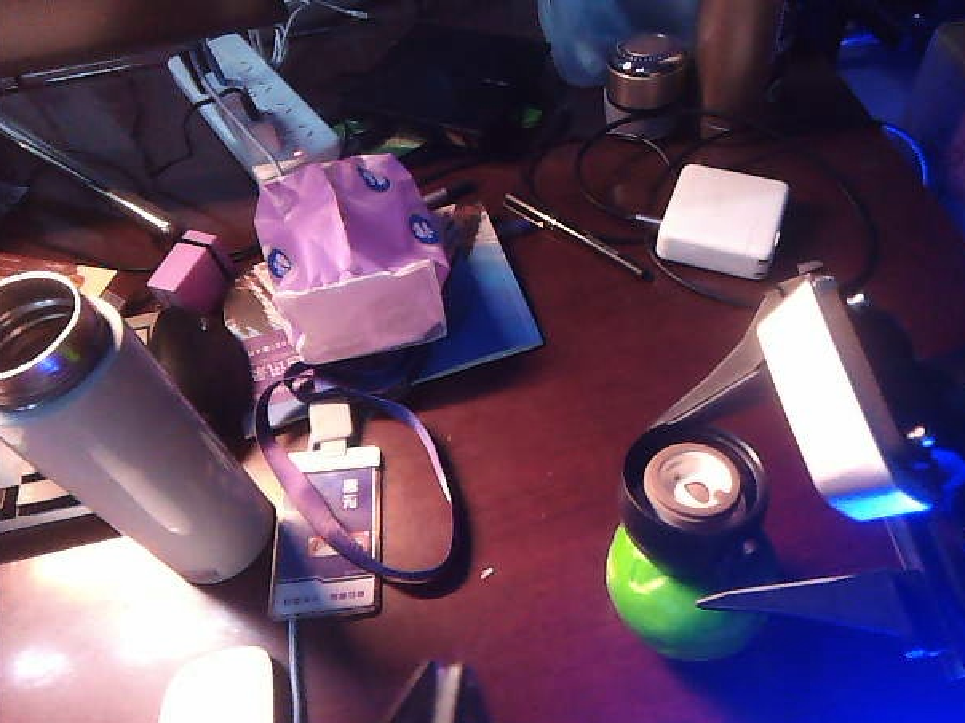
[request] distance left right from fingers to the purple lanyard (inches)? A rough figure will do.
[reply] 5 left
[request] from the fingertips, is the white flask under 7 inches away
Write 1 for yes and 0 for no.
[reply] 0
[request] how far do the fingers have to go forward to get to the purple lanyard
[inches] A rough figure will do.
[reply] 11
